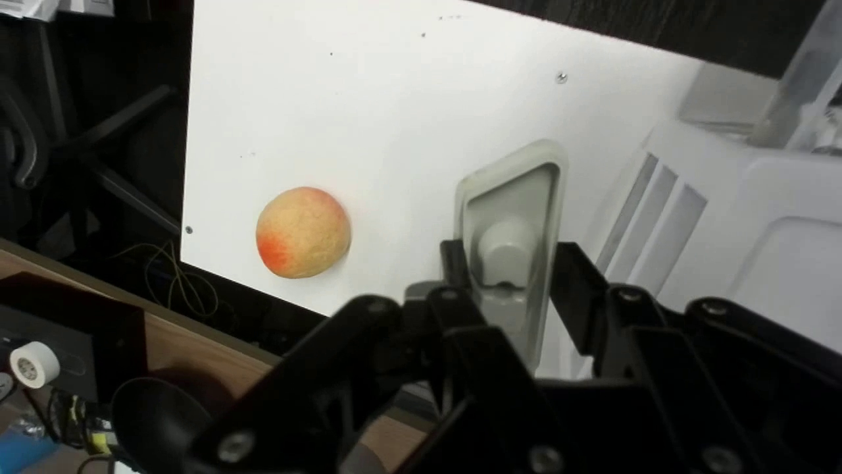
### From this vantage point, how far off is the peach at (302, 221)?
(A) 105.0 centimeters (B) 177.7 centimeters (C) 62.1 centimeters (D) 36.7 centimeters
D

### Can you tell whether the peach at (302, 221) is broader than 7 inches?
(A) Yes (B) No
B

